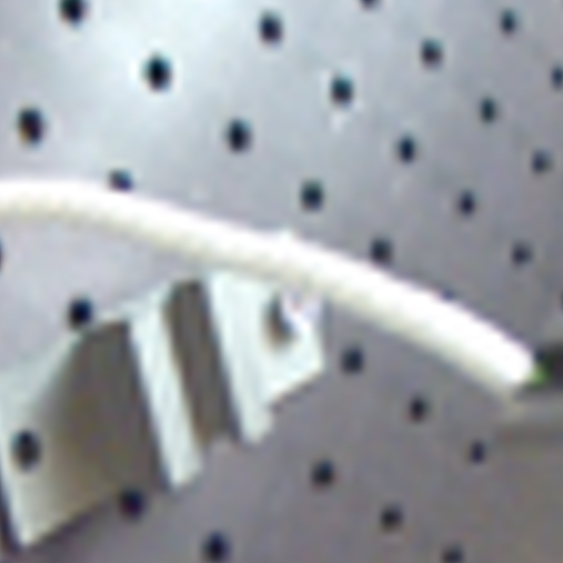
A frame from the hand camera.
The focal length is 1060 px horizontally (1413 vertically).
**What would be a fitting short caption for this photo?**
White cable and bracket on perforated panel

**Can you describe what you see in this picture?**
A blurry close-up shows a thick white cable curving in front of a pale, angular bracket-like piece, with a grey panel full of small holes behind them.

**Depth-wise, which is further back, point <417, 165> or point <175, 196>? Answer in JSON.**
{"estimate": "point <417, 165>"}

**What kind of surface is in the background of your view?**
It is a grey surface dotted with rows of small dark holes.

